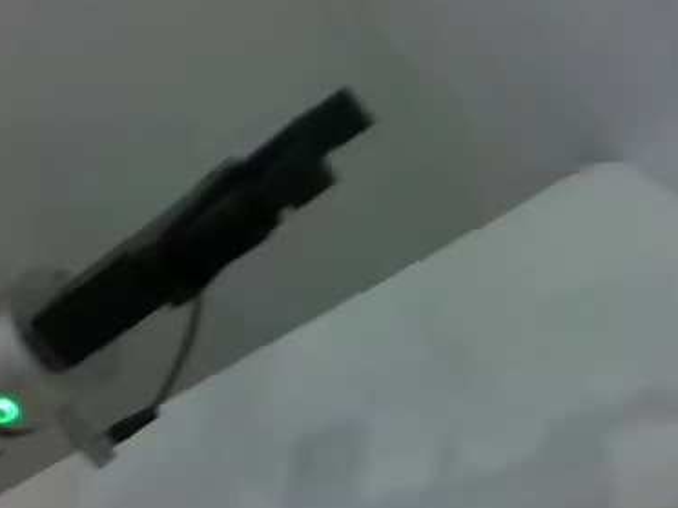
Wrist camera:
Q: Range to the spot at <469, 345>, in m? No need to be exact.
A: 0.75 meters
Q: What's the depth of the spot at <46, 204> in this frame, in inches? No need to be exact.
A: 41 inches
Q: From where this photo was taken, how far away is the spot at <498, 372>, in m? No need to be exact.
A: 0.70 meters
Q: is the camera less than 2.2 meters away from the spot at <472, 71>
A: Yep
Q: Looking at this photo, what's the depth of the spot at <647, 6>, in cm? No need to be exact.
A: 59 centimeters
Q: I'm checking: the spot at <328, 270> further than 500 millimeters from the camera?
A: Yep
